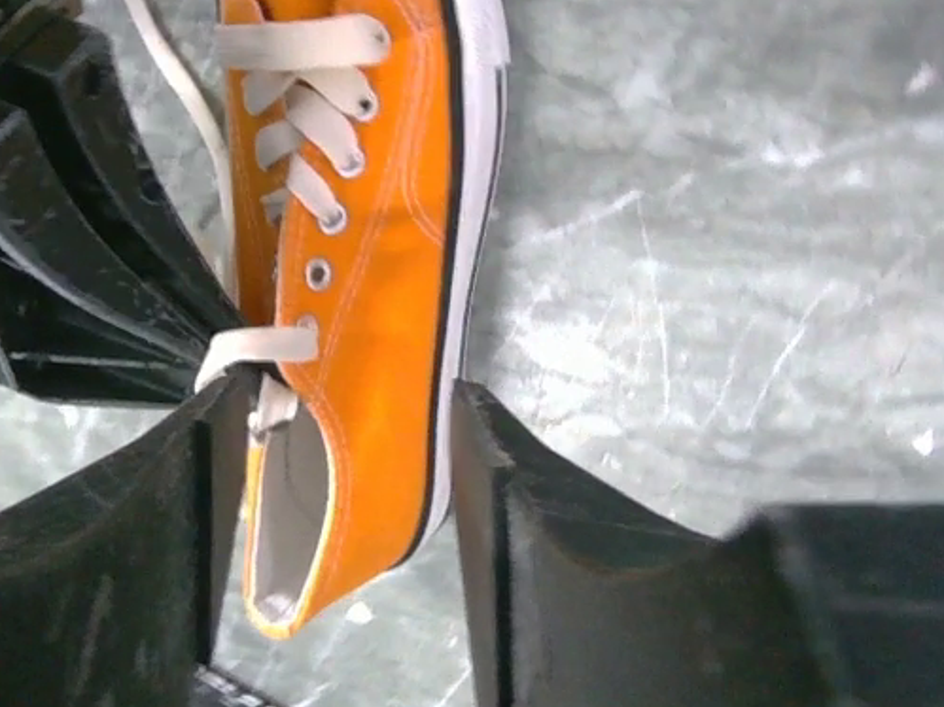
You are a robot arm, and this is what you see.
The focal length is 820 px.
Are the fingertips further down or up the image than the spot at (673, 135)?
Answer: down
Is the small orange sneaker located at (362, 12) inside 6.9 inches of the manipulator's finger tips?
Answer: yes
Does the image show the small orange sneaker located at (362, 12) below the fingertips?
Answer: no
